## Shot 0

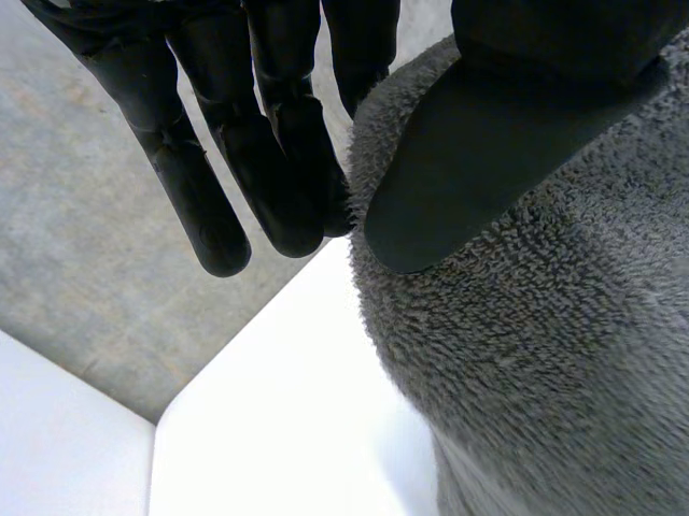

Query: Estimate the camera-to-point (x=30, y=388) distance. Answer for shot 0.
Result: 54.8 cm.
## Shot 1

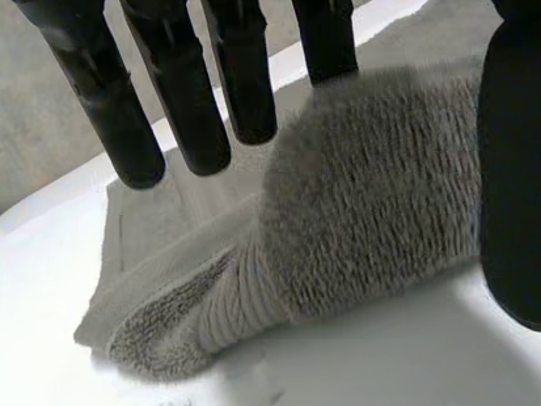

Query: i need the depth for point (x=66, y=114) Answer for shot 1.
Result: 70.7 cm.
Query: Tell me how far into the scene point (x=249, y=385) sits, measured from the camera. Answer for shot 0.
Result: 57.2 cm.
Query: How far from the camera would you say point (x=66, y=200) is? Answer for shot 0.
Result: 59.1 cm.
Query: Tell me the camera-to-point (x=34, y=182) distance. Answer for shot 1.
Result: 73.0 cm.
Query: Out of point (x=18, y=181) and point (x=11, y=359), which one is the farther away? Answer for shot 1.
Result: Point (x=18, y=181).
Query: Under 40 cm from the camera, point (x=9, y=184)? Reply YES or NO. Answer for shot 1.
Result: NO.
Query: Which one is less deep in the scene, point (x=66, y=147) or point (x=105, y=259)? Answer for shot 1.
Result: Point (x=105, y=259).
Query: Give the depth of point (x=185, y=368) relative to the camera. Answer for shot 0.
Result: 71.1 cm.
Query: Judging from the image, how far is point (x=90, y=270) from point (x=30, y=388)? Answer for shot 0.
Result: 17.4 cm.
